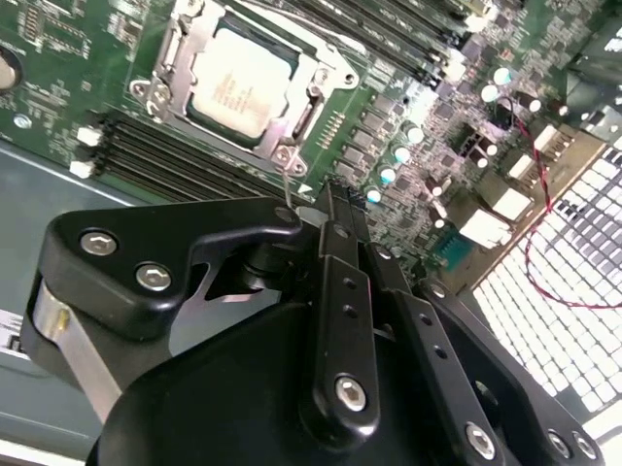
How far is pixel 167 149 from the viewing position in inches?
8.43

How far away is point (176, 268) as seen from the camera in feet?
0.247

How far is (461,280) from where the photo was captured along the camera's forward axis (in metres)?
0.232

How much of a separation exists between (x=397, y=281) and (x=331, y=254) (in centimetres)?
2.2

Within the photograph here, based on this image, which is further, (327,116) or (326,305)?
(327,116)

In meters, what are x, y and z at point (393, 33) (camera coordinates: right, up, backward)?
(0.040, 0.095, -0.184)

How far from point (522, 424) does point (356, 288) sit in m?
0.045

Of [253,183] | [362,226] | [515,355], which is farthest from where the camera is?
[253,183]

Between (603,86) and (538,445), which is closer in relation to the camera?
(538,445)

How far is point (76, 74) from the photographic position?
0.196 m

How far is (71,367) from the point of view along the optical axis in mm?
77

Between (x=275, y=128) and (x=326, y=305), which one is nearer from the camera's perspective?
(x=326, y=305)

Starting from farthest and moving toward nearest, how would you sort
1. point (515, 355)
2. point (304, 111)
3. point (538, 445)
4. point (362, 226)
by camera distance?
point (304, 111) > point (515, 355) > point (362, 226) > point (538, 445)

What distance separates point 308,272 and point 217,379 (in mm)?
46

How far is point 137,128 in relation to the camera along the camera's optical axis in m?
0.208

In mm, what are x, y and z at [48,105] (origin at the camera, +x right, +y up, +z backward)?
(-140, 68, -204)

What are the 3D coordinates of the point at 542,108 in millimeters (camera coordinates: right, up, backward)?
(123, 65, -201)

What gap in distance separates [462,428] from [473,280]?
0.172m

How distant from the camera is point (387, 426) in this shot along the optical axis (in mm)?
68

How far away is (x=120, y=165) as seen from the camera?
0.219 metres

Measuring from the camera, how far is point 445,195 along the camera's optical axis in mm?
230

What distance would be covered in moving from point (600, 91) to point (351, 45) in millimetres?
122

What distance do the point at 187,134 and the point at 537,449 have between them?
7.88 inches
